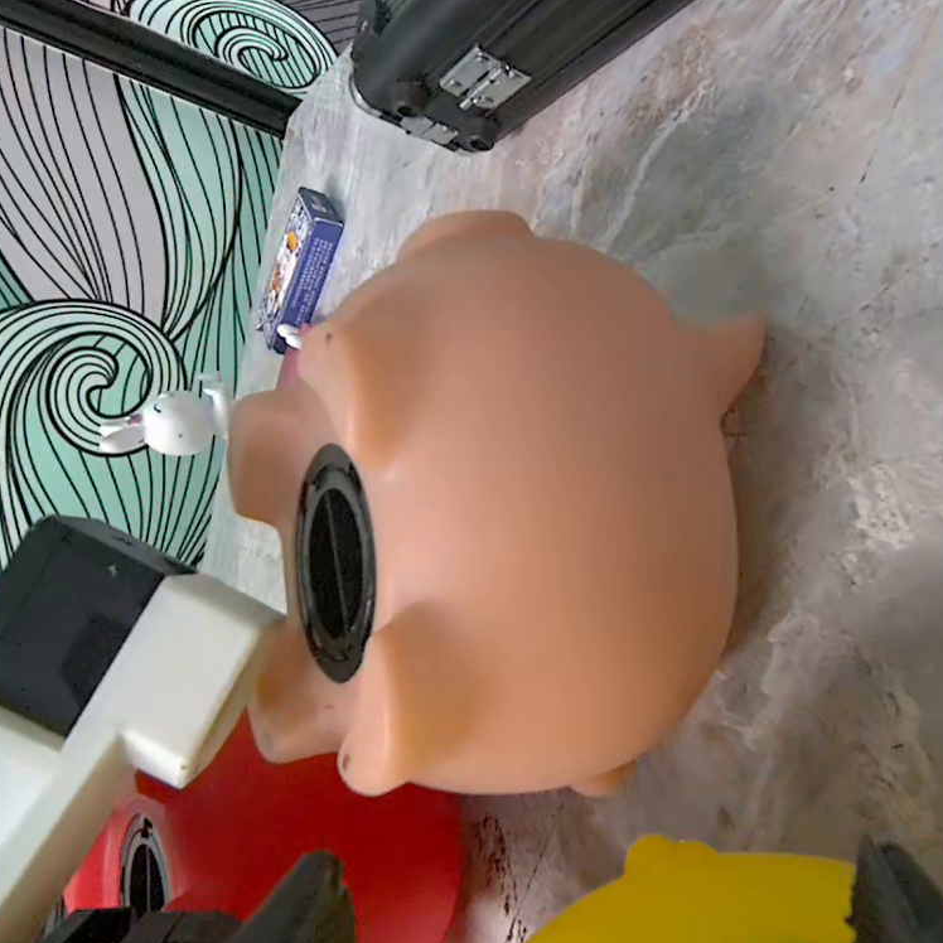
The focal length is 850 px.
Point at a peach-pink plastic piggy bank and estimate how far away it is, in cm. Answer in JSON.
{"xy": [484, 475], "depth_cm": 14.6}
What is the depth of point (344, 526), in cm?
16.8
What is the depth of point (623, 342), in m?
0.165
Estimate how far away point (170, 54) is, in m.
0.723
